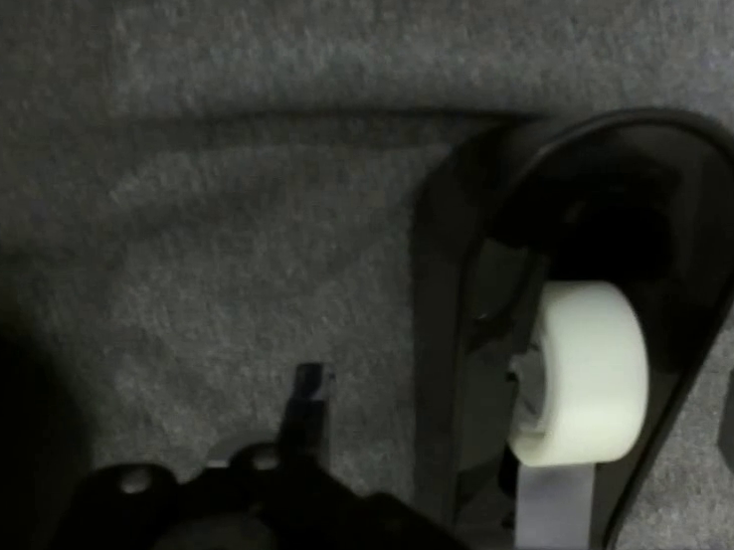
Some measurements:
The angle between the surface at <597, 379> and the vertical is 72°.
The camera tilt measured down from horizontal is 72°.
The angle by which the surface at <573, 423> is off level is 17°.
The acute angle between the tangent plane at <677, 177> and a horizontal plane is 29°.
